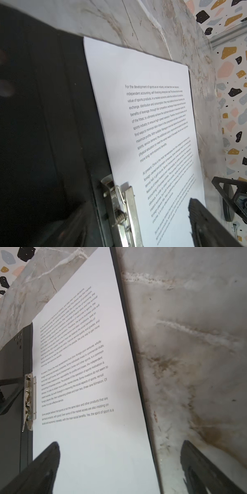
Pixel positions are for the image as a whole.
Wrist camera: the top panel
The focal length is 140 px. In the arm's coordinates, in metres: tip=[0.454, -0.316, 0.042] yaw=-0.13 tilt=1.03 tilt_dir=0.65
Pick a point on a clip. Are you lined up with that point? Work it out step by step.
Clip: at (124, 209)
Where the gripper would land if lowered straight down: (113, 202)
Offset right in the picture ≈ 0.015 m
Offset up in the picture ≈ -0.010 m
Picture right, in the arm's axes = (cos(yaw), sin(yaw)) = (cos(-0.13), sin(-0.13)) = (0.992, -0.130)
Picture up, in the arm's axes = (-sin(yaw), cos(yaw)) = (0.130, 0.992)
Move = offset right · picture right + offset up · picture up = 0.015 · (0.992, -0.130) + (-0.010) · (0.130, 0.992) = (0.014, -0.012) m
New position = tip + move = (0.454, -0.316) + (0.014, -0.012) = (0.468, -0.328) m
Length of the move = √(0.014² + (-0.012)²) = 0.018 m
Lined up (within 0.02 m)? 0.018 < 0.02, so yes
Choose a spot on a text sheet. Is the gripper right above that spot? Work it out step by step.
Text sheet: at (148, 128)
Where the gripper would land if lowered straight down: (113, 202)
Offset right in the picture ≈ 0.050 m
Offset up in the picture ≈ 0.063 m
Picture right, in the arm's axes = (cos(yaw), sin(yaw)) = (cos(-0.13), sin(-0.13)) = (0.992, -0.130)
Picture up, in the arm's axes = (-sin(yaw), cos(yaw)) = (0.130, 0.992)
Move = offset right · picture right + offset up · picture up = 0.050 · (0.992, -0.130) + 0.063 · (0.130, 0.992) = (0.058, 0.056) m
New position = tip + move = (0.454, -0.316) + (0.058, 0.056) = (0.512, -0.260) m
Length of the move = √(0.058² + 0.056²) = 0.081 m
Lined up (within 0.02 m)? 0.081 ≥ 0.02, so no
